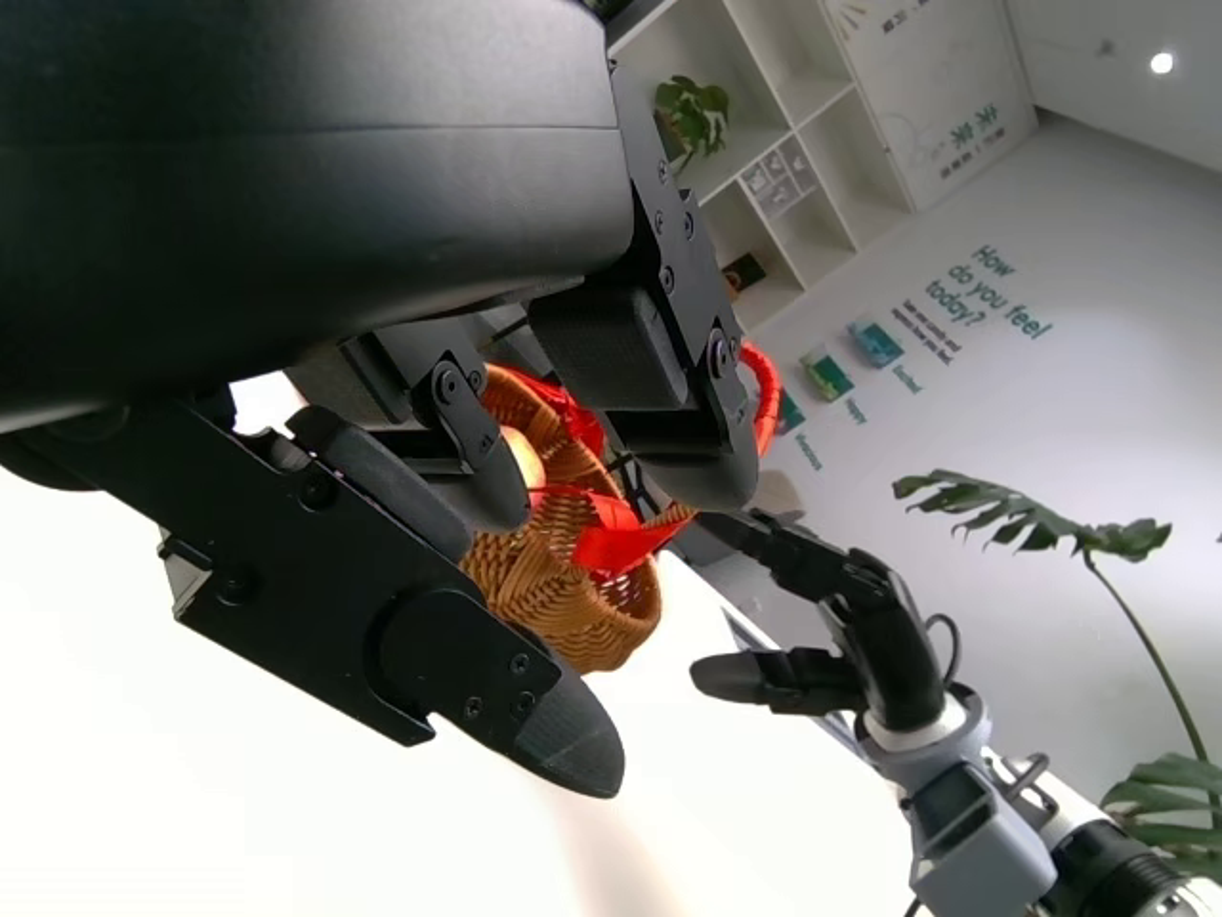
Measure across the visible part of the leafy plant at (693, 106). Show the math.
True size: about 37.6 cm
Edge pixels: (682, 76), (710, 153)
Size in the image = sqrt((710 - 682)^2 + (153 - 76)^2) = 82 px
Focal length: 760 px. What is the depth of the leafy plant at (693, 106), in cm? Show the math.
Depth = focal length * true size / size in the image = 760 * 37.6 / 82 = 348.5 cm
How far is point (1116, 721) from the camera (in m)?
2.271
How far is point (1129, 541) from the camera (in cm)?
170.2
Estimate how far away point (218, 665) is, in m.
0.269
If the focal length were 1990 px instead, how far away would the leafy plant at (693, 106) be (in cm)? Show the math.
Depth = focal length * true size / size in the image = 1990 * 37.6 / 82 = 912.5 cm
